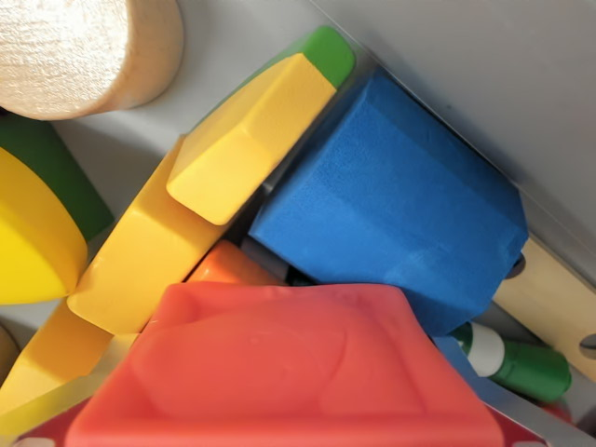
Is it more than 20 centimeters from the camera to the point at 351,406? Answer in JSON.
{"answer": false}
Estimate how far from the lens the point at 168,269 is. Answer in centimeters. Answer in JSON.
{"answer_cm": 11.4}
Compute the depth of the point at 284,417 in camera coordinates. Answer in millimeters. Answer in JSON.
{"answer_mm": 73}
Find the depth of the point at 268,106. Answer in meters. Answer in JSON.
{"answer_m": 0.098}
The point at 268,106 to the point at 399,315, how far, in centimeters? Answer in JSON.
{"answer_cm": 5.1}
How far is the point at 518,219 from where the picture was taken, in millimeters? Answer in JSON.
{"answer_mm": 112}
